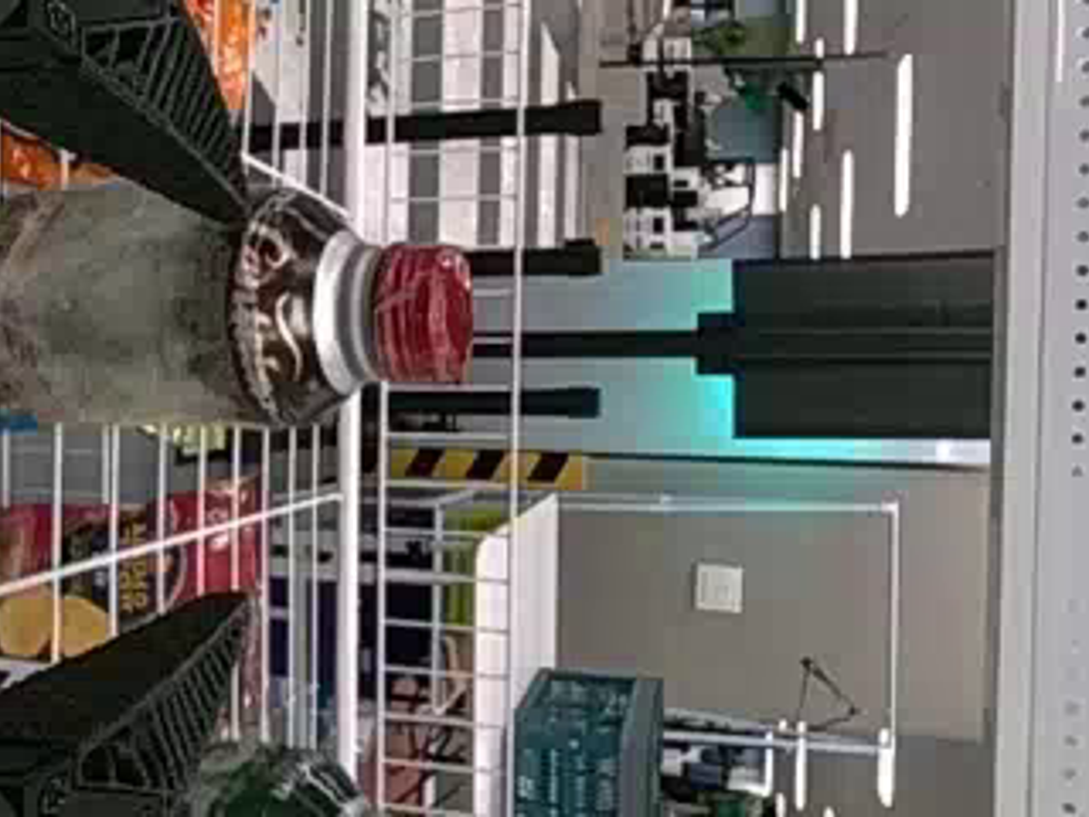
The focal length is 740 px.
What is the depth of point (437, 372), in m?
0.200
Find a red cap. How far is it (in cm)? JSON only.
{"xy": [423, 277], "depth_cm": 18.8}
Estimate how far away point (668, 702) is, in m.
2.051
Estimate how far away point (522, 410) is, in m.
1.651
